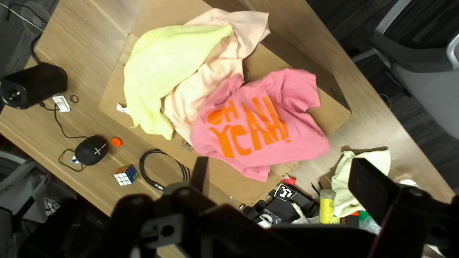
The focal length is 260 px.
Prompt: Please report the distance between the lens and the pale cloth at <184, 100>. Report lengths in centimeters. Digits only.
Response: 51.2

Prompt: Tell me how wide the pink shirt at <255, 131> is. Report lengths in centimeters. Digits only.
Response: 23.3

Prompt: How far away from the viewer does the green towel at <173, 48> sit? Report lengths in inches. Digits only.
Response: 19.1

